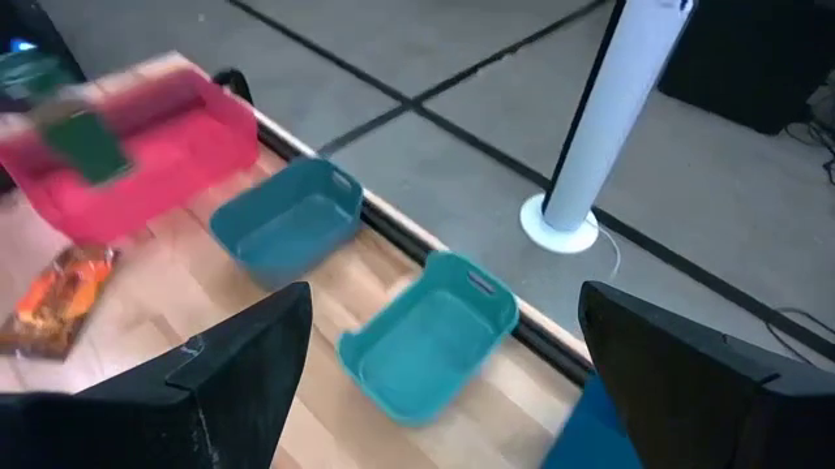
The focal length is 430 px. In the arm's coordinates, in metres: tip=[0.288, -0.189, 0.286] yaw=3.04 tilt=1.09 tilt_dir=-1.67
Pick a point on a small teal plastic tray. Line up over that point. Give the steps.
Small teal plastic tray: at (412, 357)
Where the gripper would land: below the image
Gap right in the image ≈ -0.013 m
Gap up in the image ≈ 0.123 m
Image right, in the arm's axes = (cos(yaw), sin(yaw)) = (cos(3.04), sin(3.04)) = (-0.995, 0.101)
Image up, in the arm's axes = (-sin(yaw), cos(yaw)) = (-0.101, -0.995)
Move = gap right * image right + gap up * image up = -0.013 * (-0.995, 0.101) + 0.123 * (-0.101, -0.995) = (0.001, -0.124) m
Target = tip + move = (0.288, -0.189) + (0.001, -0.124) = (0.289, -0.313) m
Distance to move = sqrt(0.001^2 + (-0.124)^2) = 0.124 m
Lined up already (within 0.02 m)? 0.124 >= 0.02, so no
